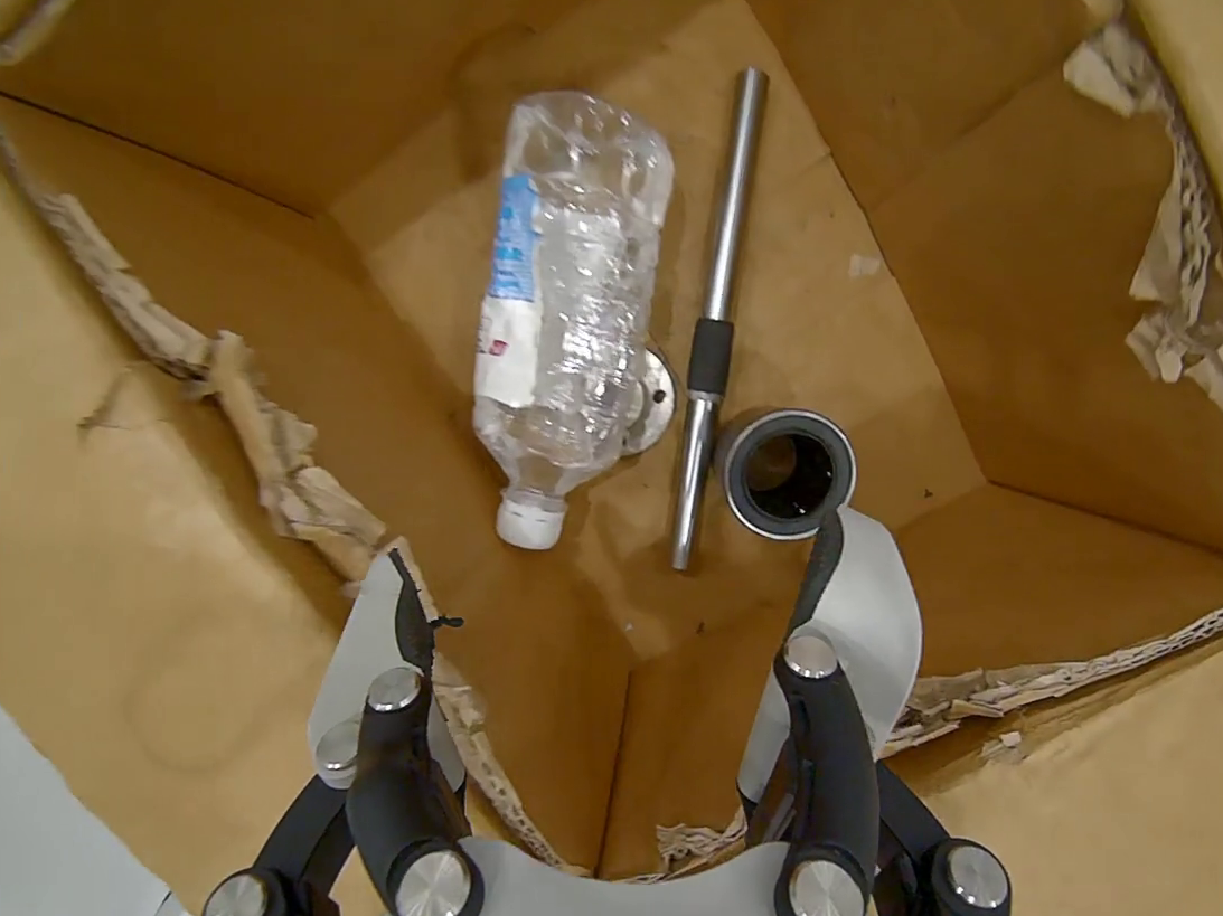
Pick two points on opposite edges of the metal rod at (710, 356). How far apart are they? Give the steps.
True size ≈ 23.1 cm
Edge pixels: (676, 569), (757, 68)
Size in pixels = sqrt((757 - 676)^2 + (569 - 68)^2) = 508 px
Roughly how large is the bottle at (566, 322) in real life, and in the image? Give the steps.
True size ≈ 18.2 cm
Edge pixels: (534, 548), (598, 99)
Size in pixels = sqrt((598 - 534)^2 + (548 - 99)^2) = 454 px
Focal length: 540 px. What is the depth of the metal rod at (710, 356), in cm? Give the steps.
Depth = focal length * true size / size in pixels = 540 * 23.1 / 508 = 24.6 cm
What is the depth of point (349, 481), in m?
0.170
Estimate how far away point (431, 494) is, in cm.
21.1
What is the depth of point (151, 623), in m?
0.146
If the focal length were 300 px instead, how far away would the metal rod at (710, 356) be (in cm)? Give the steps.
Depth = focal length * true size / size in pixels = 300 * 23.1 / 508 = 13.6 cm
